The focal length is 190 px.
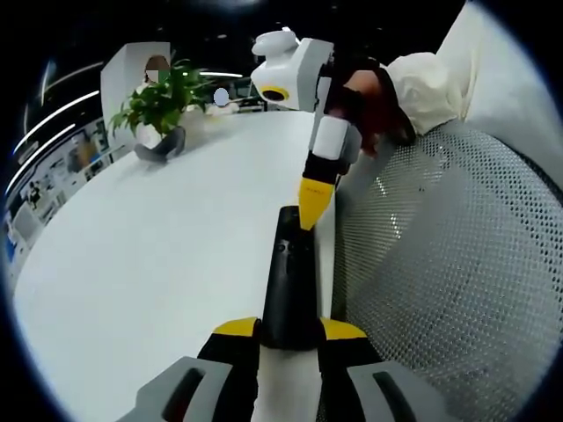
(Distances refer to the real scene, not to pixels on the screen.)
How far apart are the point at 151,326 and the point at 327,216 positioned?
8.52 inches

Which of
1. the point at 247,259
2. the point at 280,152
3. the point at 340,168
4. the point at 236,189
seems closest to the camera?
the point at 340,168

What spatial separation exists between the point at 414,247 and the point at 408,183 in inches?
2.59

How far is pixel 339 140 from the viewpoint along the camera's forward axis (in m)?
0.12

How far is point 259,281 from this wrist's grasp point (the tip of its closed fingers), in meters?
0.04

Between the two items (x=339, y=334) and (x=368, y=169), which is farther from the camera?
(x=368, y=169)

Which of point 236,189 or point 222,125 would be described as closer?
point 236,189

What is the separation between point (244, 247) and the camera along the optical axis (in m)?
0.18

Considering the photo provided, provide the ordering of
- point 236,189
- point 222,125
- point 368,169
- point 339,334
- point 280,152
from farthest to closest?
point 222,125 > point 280,152 > point 236,189 > point 368,169 > point 339,334

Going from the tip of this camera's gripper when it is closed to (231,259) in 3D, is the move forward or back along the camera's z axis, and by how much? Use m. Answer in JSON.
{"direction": "forward", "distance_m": 0.044}

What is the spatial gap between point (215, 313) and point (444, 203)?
20.4 cm

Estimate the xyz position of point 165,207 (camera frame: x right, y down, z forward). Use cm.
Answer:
(-19.4, -2.7, 24.1)

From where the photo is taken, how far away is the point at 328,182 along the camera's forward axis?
0.13 metres

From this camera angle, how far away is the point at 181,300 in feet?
0.43

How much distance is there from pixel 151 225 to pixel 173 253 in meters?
0.08

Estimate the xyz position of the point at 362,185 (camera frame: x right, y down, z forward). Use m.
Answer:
(0.088, -0.048, 0.213)

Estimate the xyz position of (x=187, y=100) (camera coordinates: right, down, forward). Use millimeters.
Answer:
(-325, -392, 420)

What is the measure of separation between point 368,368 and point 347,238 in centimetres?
15.3

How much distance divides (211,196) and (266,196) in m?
0.08

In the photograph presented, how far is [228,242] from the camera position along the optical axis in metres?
0.19

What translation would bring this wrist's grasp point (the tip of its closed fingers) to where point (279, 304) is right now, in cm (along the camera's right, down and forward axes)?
(-0.5, 0.4, -0.5)

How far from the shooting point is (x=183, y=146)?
46.1 centimetres

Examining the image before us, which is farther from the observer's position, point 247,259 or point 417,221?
point 247,259

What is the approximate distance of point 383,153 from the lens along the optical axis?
194 millimetres

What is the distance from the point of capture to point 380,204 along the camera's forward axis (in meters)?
0.18

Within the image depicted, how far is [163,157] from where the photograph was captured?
0.40 metres

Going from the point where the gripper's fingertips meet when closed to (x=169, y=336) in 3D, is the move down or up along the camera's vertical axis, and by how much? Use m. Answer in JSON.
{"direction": "down", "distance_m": 0.038}
